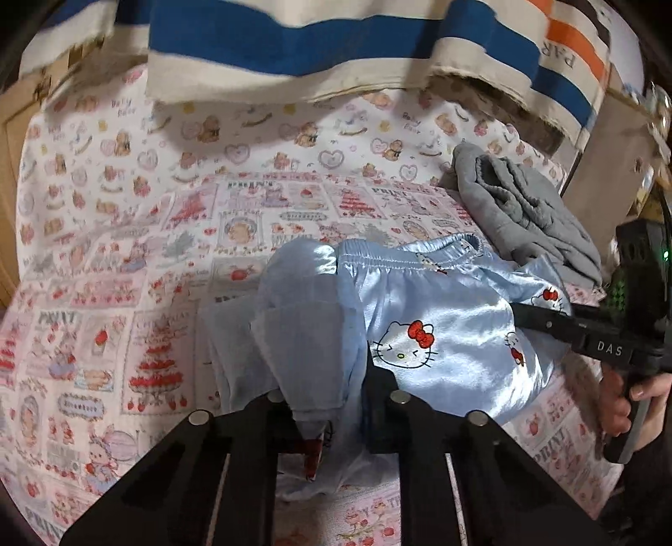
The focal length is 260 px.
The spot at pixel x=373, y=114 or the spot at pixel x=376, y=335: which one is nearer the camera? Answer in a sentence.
It looks like the spot at pixel x=376, y=335 is nearer.
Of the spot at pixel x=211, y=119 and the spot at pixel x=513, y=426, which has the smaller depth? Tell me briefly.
Looks like the spot at pixel x=513, y=426.
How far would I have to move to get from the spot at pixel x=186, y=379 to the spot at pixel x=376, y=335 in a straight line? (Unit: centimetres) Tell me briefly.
Best guess: 10.4 centimetres.
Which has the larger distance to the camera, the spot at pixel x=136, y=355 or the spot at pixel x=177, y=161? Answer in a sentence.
It's the spot at pixel x=177, y=161.
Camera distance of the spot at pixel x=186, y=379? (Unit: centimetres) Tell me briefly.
Roughly 11.4 centimetres.
